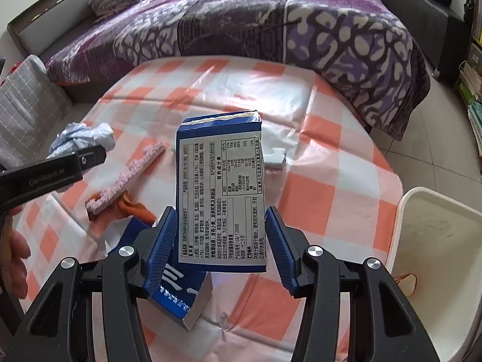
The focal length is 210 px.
**Measure the width of the blue carton from the image.**
5.1 centimeters.

**closer to camera: the orange scrap or the flattened blue box?**
The flattened blue box.

**Checking: how far is the pink foam strip from my camera right now?**
25.1 centimeters.

